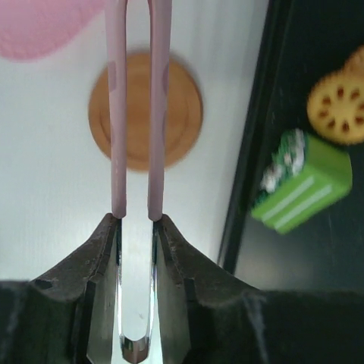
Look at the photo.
[request] I'd like to know the width of the green cake at 303,183. Roughly is fine.
[reply] About 5 cm
